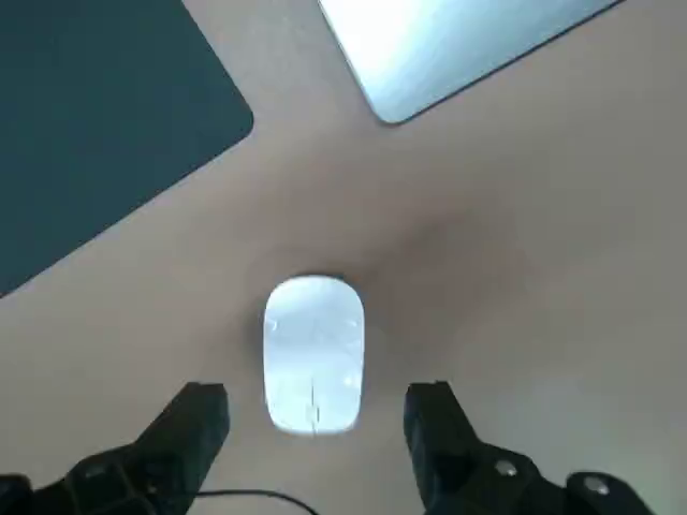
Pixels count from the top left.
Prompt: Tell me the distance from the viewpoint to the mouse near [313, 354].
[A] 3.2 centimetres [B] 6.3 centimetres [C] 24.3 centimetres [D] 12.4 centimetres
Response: C

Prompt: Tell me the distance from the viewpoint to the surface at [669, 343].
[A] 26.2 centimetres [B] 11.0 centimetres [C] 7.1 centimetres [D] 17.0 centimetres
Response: A

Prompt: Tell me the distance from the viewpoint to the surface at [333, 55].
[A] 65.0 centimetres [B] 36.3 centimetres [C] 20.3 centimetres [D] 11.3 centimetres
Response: C

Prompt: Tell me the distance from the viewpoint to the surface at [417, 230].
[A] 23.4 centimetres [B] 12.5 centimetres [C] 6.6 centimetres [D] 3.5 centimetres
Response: A

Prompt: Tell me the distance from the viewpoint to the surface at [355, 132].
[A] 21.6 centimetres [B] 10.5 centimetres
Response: A

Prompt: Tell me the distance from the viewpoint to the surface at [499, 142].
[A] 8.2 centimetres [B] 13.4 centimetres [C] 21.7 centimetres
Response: C

